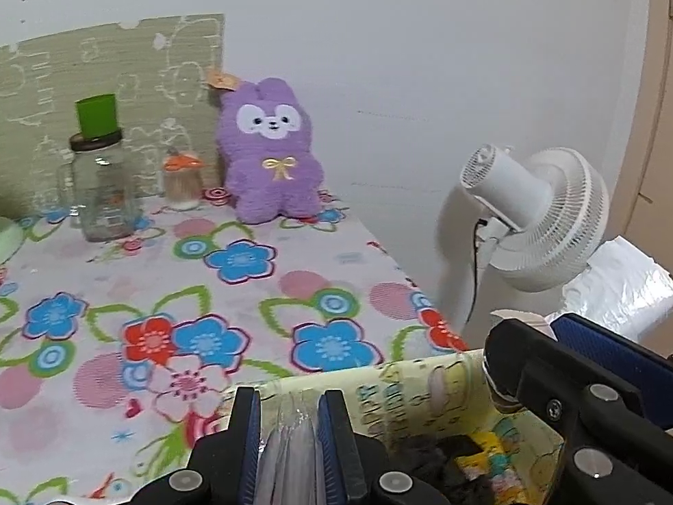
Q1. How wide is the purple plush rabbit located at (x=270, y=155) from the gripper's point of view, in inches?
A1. 5.0 in.

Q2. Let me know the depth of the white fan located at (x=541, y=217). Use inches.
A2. 25.0 in.

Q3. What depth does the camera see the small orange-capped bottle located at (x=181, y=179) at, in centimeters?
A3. 56.9 cm.

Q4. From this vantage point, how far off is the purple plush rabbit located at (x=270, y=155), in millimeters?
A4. 542 mm.

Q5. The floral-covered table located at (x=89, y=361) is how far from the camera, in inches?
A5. 13.8 in.

